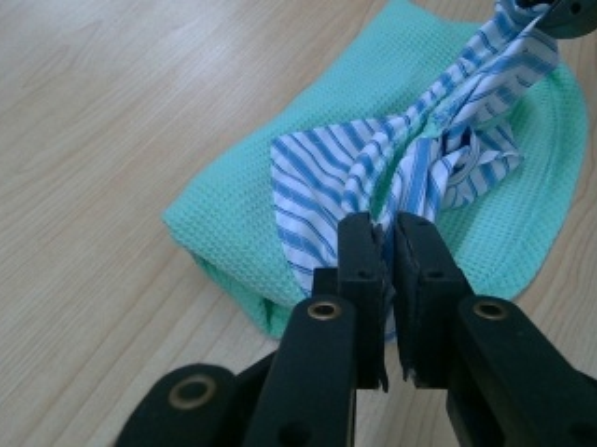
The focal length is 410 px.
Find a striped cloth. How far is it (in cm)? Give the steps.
Position in the image: (415, 162)
Edge pixels: (279, 228), (557, 57)
Apparent size = √((557 - 279)² + (228 - 57)²) = 326 px
True size ≈ 10.7 cm
Depth = focal length × true size / apparent size = 410 × 10.7 / 326 = 13.5 cm
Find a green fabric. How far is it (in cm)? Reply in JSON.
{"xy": [500, 231], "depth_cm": 16.4}
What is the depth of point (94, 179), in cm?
19.6
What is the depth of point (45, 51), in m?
0.241
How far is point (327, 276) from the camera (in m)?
0.090
